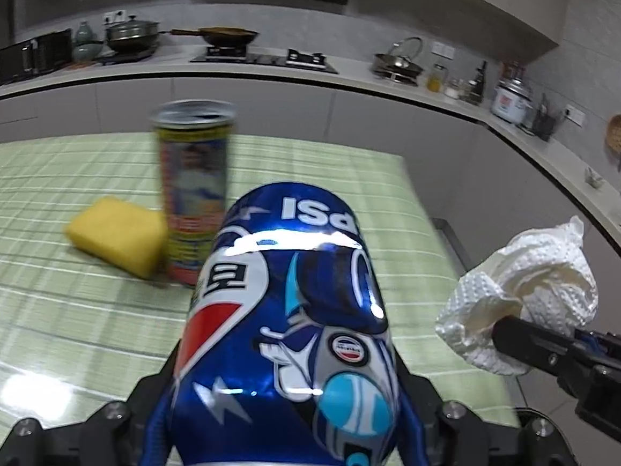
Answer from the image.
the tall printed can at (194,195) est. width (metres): 0.043
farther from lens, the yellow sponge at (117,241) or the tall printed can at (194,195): yellow sponge
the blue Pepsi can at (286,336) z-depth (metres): 0.073
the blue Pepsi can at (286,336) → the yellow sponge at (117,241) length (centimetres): 21.2
